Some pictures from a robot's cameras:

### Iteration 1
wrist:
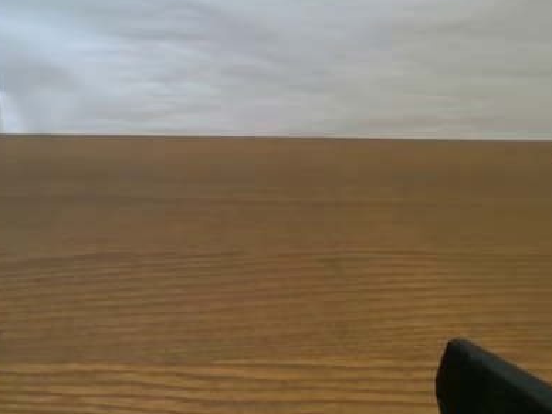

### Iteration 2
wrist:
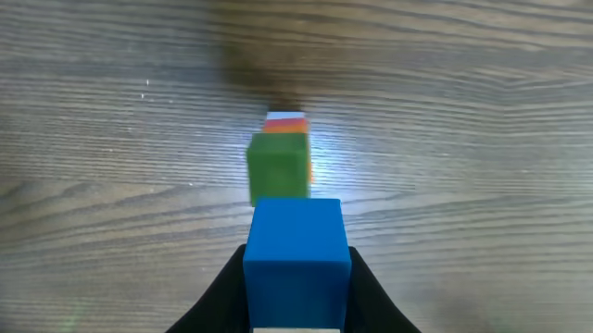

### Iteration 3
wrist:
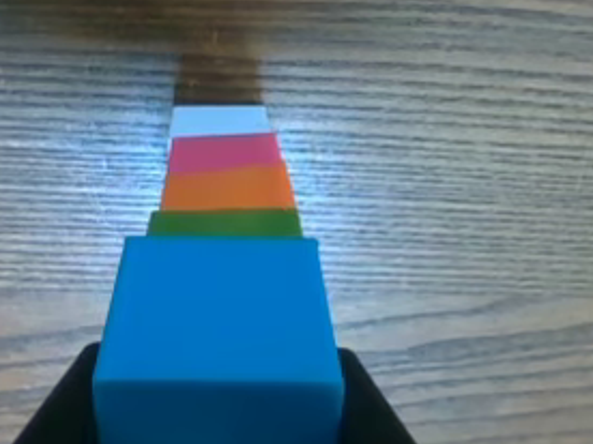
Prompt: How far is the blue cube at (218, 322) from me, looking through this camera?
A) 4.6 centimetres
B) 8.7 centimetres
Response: B

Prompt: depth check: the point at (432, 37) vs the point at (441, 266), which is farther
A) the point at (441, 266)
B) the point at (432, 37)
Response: A

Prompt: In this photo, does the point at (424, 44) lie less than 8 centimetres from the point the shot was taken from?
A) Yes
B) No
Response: B

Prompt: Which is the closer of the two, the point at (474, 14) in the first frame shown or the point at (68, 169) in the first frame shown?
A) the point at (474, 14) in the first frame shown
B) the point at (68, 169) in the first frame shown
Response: B

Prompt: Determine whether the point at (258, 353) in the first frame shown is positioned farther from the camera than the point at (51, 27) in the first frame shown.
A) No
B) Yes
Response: A

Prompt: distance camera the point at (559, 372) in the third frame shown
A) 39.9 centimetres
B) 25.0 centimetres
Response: B

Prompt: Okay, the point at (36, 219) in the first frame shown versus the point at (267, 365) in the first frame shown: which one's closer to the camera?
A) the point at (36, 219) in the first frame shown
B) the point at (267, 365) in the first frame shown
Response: B

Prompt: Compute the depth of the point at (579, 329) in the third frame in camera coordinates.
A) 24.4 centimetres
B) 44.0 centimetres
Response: A

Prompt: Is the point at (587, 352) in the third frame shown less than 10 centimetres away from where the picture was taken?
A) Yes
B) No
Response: B

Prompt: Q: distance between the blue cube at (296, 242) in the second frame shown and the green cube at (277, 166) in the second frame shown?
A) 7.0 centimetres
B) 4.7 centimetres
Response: B

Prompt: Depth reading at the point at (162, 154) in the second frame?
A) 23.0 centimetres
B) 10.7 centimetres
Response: A

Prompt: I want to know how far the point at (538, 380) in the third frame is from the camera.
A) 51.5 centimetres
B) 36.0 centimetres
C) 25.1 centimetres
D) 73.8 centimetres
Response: C

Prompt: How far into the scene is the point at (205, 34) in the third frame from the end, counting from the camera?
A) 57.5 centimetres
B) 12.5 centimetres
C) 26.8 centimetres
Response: A

